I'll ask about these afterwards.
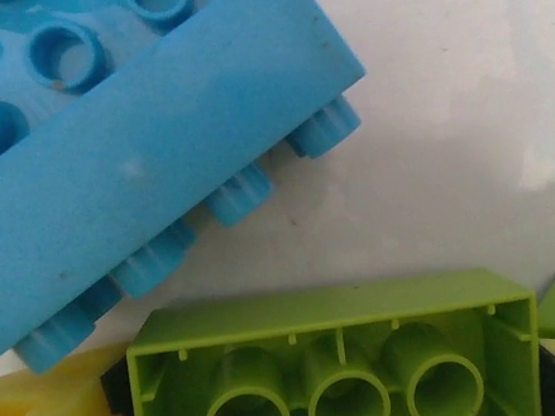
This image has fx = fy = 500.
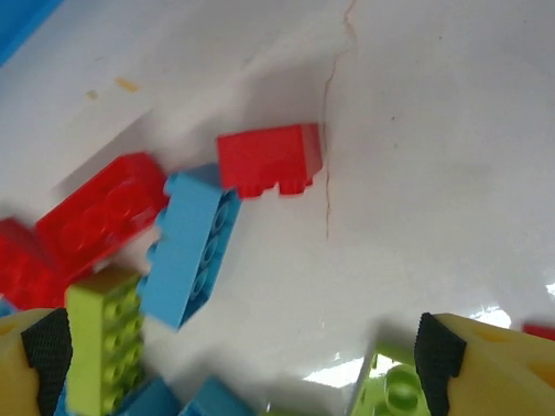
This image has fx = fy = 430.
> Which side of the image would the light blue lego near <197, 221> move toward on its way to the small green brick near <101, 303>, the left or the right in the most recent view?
left
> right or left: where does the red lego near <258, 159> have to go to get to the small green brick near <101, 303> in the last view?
left
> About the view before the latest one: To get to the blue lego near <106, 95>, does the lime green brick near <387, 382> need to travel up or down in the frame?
up
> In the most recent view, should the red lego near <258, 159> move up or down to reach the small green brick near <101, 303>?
down
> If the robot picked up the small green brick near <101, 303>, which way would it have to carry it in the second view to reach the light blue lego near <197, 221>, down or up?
up
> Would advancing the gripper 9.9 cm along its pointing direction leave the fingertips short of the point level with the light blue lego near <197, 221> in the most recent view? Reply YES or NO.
NO
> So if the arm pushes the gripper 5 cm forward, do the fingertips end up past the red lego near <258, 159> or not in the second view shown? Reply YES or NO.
NO
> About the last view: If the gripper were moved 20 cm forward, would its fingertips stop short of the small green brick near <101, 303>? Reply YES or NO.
NO
